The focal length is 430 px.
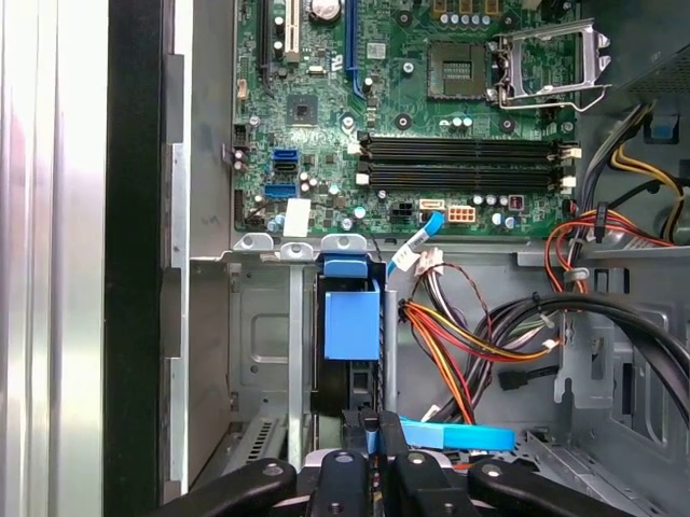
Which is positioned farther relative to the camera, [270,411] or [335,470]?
[270,411]

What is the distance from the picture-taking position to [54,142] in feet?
1.04

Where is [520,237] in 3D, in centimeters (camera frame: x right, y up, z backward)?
(12.7, 1.9, -30.7)

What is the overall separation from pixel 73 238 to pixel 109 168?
0.698 ft

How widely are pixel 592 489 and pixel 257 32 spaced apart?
352 mm

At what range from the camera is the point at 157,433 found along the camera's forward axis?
5.71 inches

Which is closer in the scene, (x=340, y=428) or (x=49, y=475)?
(x=340, y=428)

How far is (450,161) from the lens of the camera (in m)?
0.30

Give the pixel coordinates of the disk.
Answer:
(354, 321)

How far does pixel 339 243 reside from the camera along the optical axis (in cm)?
16.1

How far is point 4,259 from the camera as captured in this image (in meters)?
0.32

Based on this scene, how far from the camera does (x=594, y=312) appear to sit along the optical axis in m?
0.25

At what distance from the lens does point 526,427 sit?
1.041ft

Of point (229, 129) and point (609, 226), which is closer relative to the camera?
point (609, 226)

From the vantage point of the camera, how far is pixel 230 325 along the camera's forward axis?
0.31 metres

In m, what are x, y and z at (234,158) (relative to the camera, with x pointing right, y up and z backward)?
(-0.077, 0.074, -0.298)

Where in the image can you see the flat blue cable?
[458,437]

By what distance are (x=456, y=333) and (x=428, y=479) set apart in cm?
17.9

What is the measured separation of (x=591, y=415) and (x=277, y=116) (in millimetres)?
297
